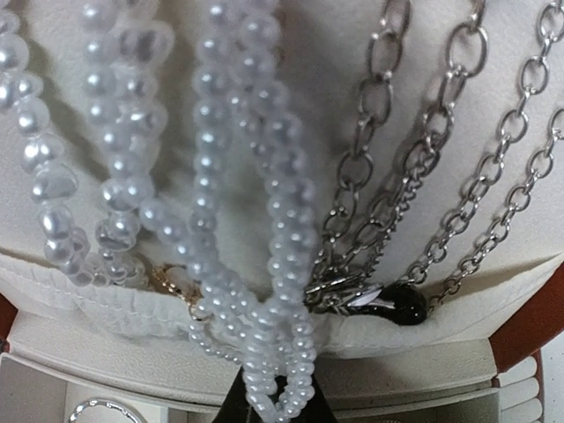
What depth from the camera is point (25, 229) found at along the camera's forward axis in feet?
0.205

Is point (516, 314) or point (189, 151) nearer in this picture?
point (189, 151)

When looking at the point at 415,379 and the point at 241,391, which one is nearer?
the point at 241,391

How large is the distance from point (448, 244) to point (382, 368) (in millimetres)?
59

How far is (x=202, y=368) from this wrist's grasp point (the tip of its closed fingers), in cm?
2.6

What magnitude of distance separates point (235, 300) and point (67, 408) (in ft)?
0.544

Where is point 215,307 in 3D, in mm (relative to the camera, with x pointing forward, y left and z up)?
(62, 13, -21)

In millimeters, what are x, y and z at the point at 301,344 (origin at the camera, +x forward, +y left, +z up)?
(65, -6, -30)

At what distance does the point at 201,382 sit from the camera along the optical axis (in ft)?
0.303

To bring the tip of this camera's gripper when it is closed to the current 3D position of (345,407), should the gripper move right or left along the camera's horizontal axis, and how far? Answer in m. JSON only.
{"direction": "right", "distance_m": 0.025}

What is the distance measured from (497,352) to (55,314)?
18.3 centimetres

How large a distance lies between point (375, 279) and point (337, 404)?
54 mm

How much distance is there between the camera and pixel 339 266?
66mm

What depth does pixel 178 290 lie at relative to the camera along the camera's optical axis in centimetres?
6.9

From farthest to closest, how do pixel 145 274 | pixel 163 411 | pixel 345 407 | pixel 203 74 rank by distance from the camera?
pixel 163 411, pixel 345 407, pixel 145 274, pixel 203 74

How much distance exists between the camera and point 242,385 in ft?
0.235

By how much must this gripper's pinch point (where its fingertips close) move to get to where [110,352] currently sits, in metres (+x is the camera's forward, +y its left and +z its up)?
(0.004, 0.064, -0.003)

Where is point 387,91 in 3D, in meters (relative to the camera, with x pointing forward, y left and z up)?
(0.038, -0.016, 0.017)

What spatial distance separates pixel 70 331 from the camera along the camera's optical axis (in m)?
0.101

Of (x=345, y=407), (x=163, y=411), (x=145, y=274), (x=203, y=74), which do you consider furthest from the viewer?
(x=163, y=411)

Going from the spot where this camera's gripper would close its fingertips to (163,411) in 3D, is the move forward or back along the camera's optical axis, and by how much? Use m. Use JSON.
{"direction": "forward", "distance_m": 0.025}

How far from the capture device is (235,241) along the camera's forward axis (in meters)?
0.062

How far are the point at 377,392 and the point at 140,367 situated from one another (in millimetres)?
87

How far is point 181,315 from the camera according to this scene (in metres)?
0.070

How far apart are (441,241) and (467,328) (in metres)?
0.057

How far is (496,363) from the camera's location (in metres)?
0.092
